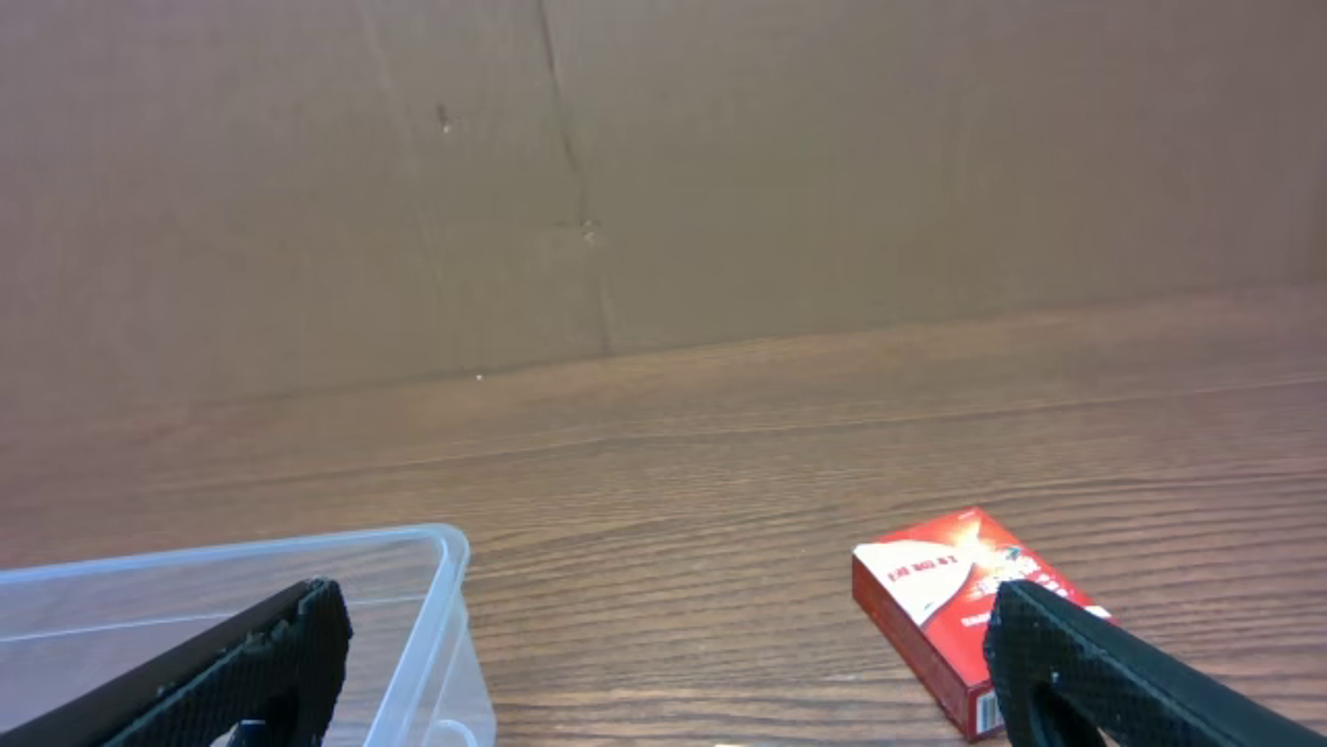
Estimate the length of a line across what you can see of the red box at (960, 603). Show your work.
Actual size ~ 7.6 cm
Edges: (905, 660), (1020, 544)
Size in pixels = sqrt((1020 - 905)**2 + (660 - 544)**2) = 163 px
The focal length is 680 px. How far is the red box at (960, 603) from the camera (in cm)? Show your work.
Distance from the camera = focal length * actual size / size in pixels = 680 * 7.6 / 163 = 31.7 cm
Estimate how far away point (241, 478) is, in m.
0.55
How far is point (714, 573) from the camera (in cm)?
36.6
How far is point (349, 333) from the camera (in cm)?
65.3
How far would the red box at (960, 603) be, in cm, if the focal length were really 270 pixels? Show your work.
Distance from the camera = focal length * actual size / size in pixels = 270 * 7.6 / 163 = 12.6 cm
